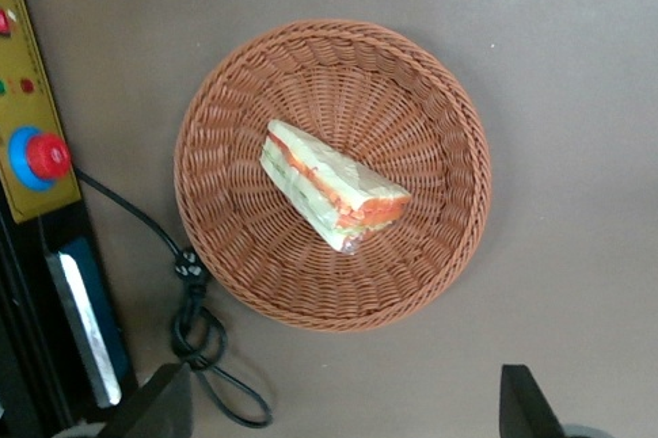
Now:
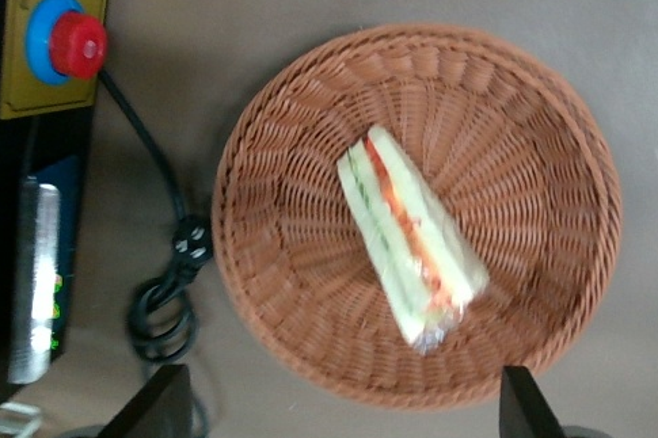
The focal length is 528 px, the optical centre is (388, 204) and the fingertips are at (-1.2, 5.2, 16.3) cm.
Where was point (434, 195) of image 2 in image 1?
[336, 150]
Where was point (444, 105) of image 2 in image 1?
[314, 83]
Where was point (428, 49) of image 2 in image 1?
[274, 49]
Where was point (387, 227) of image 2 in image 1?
[299, 183]
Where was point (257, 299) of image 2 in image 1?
[249, 284]
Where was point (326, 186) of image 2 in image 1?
[262, 181]
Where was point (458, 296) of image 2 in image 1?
[354, 203]
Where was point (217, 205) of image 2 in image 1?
[188, 226]
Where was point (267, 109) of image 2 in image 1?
[189, 141]
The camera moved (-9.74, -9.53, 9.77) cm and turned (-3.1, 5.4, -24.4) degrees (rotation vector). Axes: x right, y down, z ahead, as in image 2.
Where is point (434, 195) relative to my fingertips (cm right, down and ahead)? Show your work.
Same point in image 1: (336, 150)
Lens distortion: small
Without the rotation = (336, 150) rotated by (3.1, -5.4, 24.4) degrees = (320, 93)
Disparity in x = 320 − 434 = -114 px
Pixels from centre = 320 − 388 = -68 px
Depth = (focal length × move right − pixels from centre × move ahead) ÷ disparity = (528 × (-9.74) − (-68) × 9.77) ÷ (-114) = (-5142.72 − (-664.36)) ÷ (-114) = -4478.36 ÷ (-114) = 39.3 cm
Right of the camera = (x − centre x) × depth ÷ focal length = (434 − 388) × 39.3 ÷ 528 = 3.4 cm
Down from the camera = (y − centre y) × depth ÷ focal length = (195 − 204) × 39.3 ÷ 528 = -0.7 cm
From the fingertips = (right, down, depth) − fingertips = (3.4, -0.7, 39.3) − (-1.2, 5.2, 16.3) = (4.6, -5.9, 23.0) cm
If I closed now, would that point be between the fingertips? no
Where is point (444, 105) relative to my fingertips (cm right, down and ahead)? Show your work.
Same point in image 1: (314, 83)
Lens distortion: small
Without the rotation = (314, 83) rotated by (3.1, -5.4, 24.4) degrees = (327, 20)
Disparity in x = 327 − 444 = -117 px
Pixels from centre = 327 − 388 = -61 px
Depth = (focal length × move right − pixels from centre × move ahead) ÷ disparity = (528 × (-9.74) − (-61) × 9.77) ÷ (-117) = (-5142.72 − (-595.97)) ÷ (-117) = -4546.75 ÷ (-117) = 38.9 cm
Right of the camera = (x − centre x) × depth ÷ focal length = (444 − 388) × 38.9 ÷ 528 = 4.1 cm
Down from the camera = (y − centre y) × depth ÷ focal length = (105 − 204) × 38.9 ÷ 528 = -7.3 cm
From the fingertips = (right, down, depth) − fingertips = (4.1, -7.3, 38.9) − (-1.2, 5.2, 16.3) = (5.3, -12.5, 22.6) cm
If I closed now, would that point be between the fingertips? no
